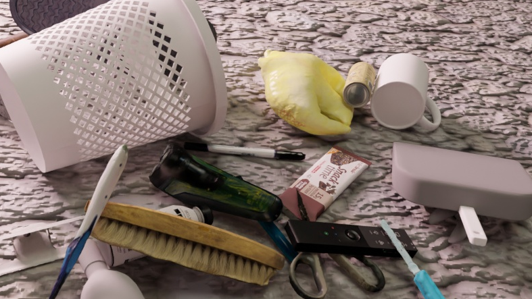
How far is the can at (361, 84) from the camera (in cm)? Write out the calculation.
Edge pixels: (366, 62), (352, 107)
Real span across the view: about 6.5 cm
Span in pixels = sqrt((366 - 352)^2 + (107 - 62)^2) = 47 px
Focal length: about 620 px
Distance from the camera = focal length * real span / span in pixels = 620 * 6.5 / 47 = 85.7 cm
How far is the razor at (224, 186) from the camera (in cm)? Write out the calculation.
Edge pixels: (160, 159), (275, 219)
Real span across the view: about 13.8 cm
Span in pixels = sqrt((275 - 160)^2 + (219 - 159)^2) = 130 px
Distance from the camera = focal length * real span / span in pixels = 620 * 13.8 / 130 = 65.8 cm
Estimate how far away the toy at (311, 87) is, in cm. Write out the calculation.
Edge pixels: (264, 53), (350, 130)
Real span across the view: about 15.9 cm
Span in pixels = sqrt((350 - 264)^2 + (130 - 53)^2) = 115 px
Distance from the camera = focal length * real span / span in pixels = 620 * 15.9 / 115 = 85.7 cm
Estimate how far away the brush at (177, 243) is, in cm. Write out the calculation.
Edge pixels: (99, 217), (279, 269)
Real span across the view: about 17.3 cm
Span in pixels = sqrt((279 - 99)^2 + (269 - 217)^2) = 187 px
Distance from the camera = focal length * real span / span in pixels = 620 * 17.3 / 187 = 57.4 cm
